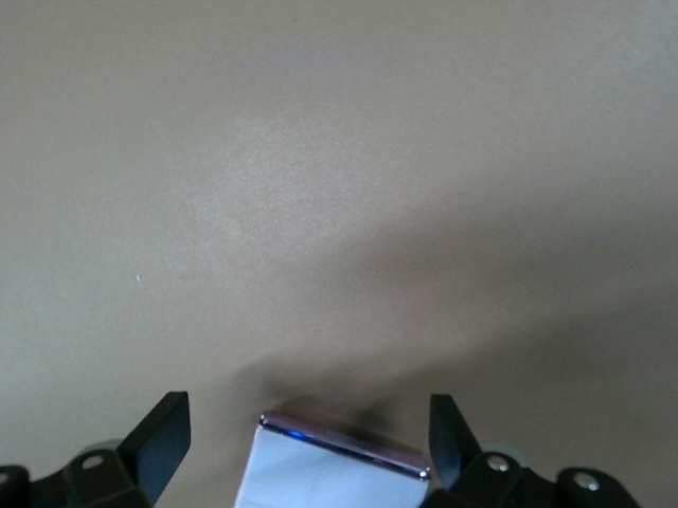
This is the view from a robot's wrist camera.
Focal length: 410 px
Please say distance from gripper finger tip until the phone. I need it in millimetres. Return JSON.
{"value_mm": 26}

